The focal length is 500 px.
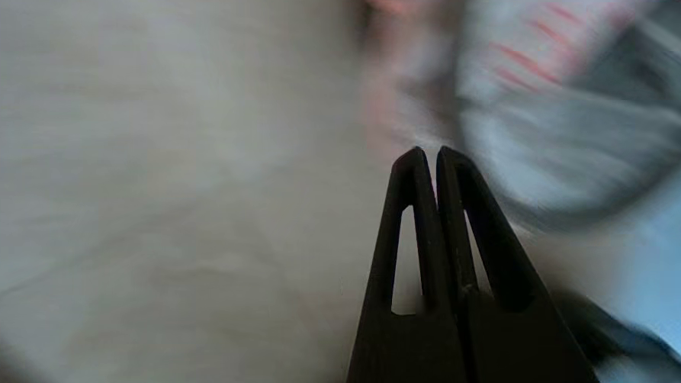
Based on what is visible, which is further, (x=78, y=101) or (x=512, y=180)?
(x=78, y=101)

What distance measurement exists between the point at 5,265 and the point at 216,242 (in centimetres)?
20.7

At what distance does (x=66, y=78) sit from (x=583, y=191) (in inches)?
18.09

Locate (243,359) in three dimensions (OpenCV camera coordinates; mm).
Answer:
(-131, 231, 694)

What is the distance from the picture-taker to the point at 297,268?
2.114 ft

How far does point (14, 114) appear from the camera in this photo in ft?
1.56

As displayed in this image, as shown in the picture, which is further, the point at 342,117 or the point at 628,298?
the point at 628,298

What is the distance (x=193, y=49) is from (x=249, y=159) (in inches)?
5.08

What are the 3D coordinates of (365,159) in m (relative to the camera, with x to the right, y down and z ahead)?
(0.032, -0.040, 0.596)

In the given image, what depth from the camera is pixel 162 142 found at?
1.718 ft

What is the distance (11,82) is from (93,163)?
98 millimetres

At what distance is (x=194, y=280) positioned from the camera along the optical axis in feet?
2.01

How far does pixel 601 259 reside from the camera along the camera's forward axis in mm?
810

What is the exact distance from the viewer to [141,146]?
52.0cm

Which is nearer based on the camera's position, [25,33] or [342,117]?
[25,33]

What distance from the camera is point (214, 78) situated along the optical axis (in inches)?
19.98

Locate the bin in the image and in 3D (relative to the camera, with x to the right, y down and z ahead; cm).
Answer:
(605, 80), at (20.3, -8.5, 35.4)

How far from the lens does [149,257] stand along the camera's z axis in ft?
1.91
